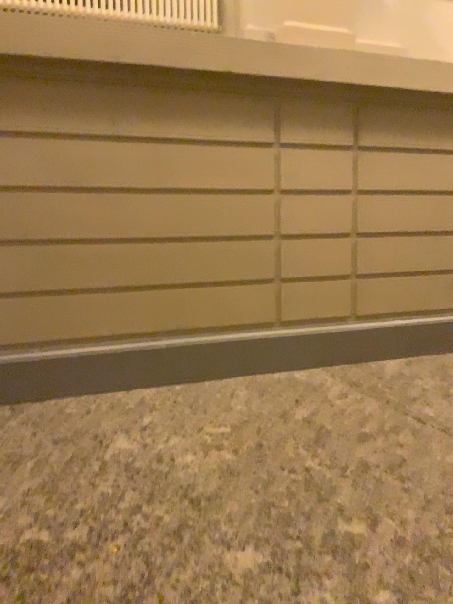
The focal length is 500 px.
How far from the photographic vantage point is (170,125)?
3137 mm

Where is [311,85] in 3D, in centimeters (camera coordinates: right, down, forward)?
(58, -143, 341)

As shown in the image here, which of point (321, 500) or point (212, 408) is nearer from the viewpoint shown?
point (321, 500)

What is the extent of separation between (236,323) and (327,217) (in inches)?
39.6

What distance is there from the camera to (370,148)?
3.63 meters

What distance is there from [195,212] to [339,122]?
1.23 meters

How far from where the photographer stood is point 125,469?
6.76 feet

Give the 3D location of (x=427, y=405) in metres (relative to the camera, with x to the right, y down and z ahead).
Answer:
(1.09, 0.60, 2.73)

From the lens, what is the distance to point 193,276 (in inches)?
129

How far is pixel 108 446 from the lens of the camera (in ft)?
7.54

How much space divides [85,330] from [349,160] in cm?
216

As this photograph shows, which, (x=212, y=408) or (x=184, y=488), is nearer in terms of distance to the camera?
(x=184, y=488)

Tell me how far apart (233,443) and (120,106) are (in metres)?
2.06

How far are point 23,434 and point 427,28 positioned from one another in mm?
4258

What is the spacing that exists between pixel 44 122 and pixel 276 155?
1.47m

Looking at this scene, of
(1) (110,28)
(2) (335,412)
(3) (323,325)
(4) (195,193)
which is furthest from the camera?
(3) (323,325)

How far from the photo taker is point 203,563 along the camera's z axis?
1444mm

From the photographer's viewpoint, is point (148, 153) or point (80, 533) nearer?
point (80, 533)

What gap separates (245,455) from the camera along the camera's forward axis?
216 cm

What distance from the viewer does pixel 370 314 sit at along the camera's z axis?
378 centimetres

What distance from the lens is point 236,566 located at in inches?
56.3

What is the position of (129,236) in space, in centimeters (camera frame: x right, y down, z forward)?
(-59, -37, 312)

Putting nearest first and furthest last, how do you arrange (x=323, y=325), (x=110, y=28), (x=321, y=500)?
(x=321, y=500), (x=110, y=28), (x=323, y=325)
